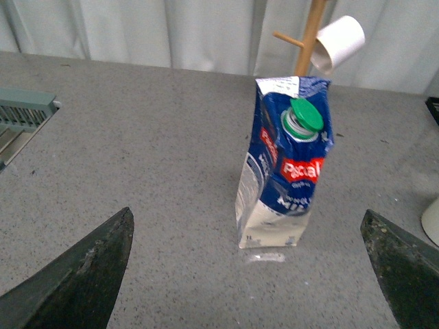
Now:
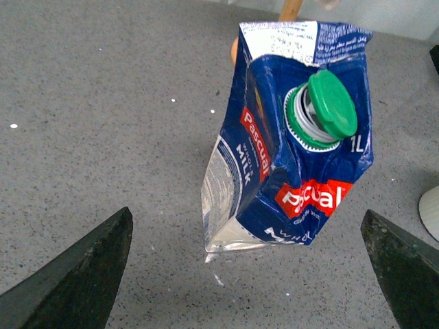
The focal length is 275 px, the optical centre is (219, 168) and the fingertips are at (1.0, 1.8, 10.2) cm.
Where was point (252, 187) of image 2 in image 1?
[268, 176]
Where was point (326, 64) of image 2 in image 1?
[305, 98]
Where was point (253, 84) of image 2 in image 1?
[264, 109]
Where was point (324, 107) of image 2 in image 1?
[299, 113]
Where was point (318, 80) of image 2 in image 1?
[296, 102]
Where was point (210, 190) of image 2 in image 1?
[242, 198]
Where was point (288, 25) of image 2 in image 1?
[281, 78]
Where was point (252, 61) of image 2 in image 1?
[263, 96]
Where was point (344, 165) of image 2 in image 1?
[319, 150]
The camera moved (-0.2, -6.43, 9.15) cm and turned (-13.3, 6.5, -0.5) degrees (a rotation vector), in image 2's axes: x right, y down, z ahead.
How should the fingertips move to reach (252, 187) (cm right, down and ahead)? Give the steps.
In image 1: (268, 176)
Lens distortion: small
Corrected for the turn = (268, 176) rotated by (13.3, -6.5, 0.5) degrees = (237, 112)
Parallax in y = 112 − 187 = -75 px
Pixels from centre = 112 − 168 = -56 px
Depth = (focal length × move down − pixels from centre × move ahead) ÷ parallax = (275 × (-6.43) − (-56) × 9.15) ÷ (-75) = (-1768.25 − (-512.4)) ÷ (-75) = -1255.85 ÷ (-75) = 16.7 cm
Right of the camera = (x − centre x) × depth ÷ focal length = (252 − 219) × 16.7 ÷ 275 = 2.0 cm
Down from the camera = (y − centre y) × depth ÷ focal length = (187 − 168) × 16.7 ÷ 275 = 1.2 cm
Offset = (right, down, depth) − fingertips = (2.0, 1.2, 16.7) − (1.0, 1.8, 10.2) = (1.0, -0.6, 6.5) cm
Between the fingers? no
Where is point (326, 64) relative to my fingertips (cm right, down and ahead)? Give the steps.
In image 1: (305, 98)
Lens distortion: small
Corrected for the turn = (305, 98) rotated by (13.3, -6.5, 0.5) degrees = (279, 28)
Parallax in x = 279 − 326 = -47 px
Pixels from centre = 279 − 219 = 60 px
Depth = (focal length × move right − pixels from centre × move ahead) ÷ parallax = (275 × (-0.2) − 60 × 9.15) ÷ (-47) = (-55 − 549) ÷ (-47) = -604 ÷ (-47) = 12.9 cm
Right of the camera = (x − centre x) × depth ÷ focal length = (326 − 219) × 12.9 ÷ 275 = 5.0 cm
Down from the camera = (y − centre y) × depth ÷ focal length = (64 − 168) × 12.9 ÷ 275 = -4.9 cm
Offset = (right, down, depth) − fingertips = (5.0, -4.9, 12.9) − (1.0, 1.8, 10.2) = (4.0, -6.7, 2.7) cm
Between the fingers? no
